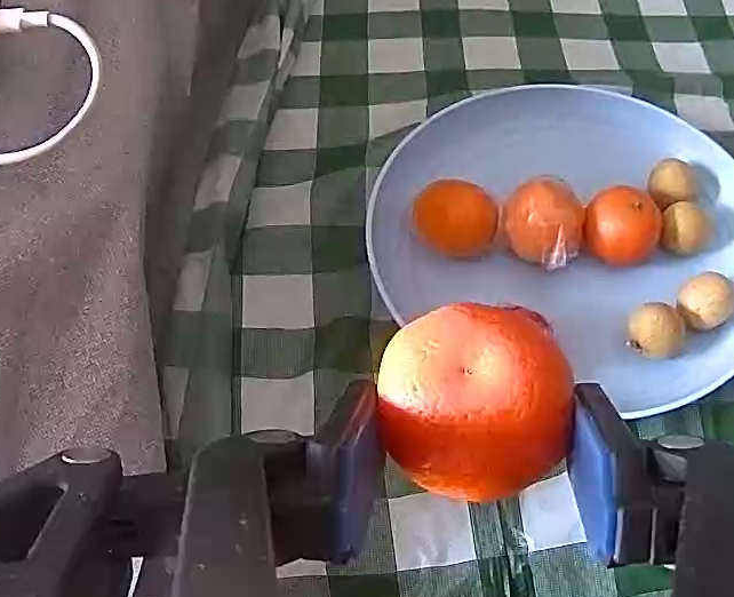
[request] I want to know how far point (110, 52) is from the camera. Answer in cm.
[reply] Approximately 32.7 centimeters
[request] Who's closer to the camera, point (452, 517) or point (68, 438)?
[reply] Point (68, 438)
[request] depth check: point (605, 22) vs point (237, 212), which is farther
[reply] Point (605, 22)
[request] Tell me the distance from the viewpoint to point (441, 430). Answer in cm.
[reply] Approximately 13.7 centimeters
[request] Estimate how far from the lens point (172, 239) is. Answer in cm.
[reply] Approximately 38.1 centimeters
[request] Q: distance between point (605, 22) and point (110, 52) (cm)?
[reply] Approximately 32.1 centimeters
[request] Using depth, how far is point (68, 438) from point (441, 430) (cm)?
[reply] Approximately 18.0 centimeters
